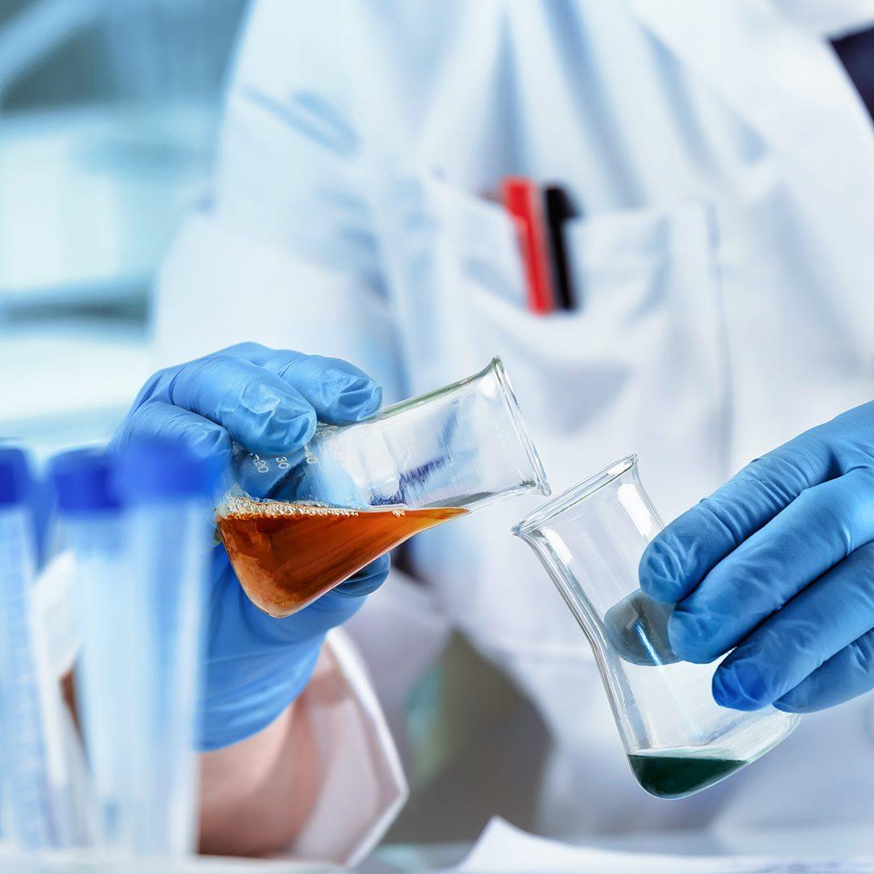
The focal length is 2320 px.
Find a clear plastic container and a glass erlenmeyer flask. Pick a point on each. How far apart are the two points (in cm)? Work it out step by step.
Clear plastic container: pixel (138, 633), depth ~ 58.3 cm
Glass erlenmeyer flask: pixel (639, 639), depth ~ 74.9 cm
Offset in the image plane ~ 13.2 cm
Depth offset = 74.9 - 58.3 = 16.6 cm
Total distance = sqrt(offset in the image plane**2 + depth offset**2) = sqrt(13.2**2 + 16.6**2) = 21.2 cm
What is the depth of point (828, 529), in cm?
76.6
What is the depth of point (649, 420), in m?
1.104
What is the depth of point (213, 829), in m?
1.007
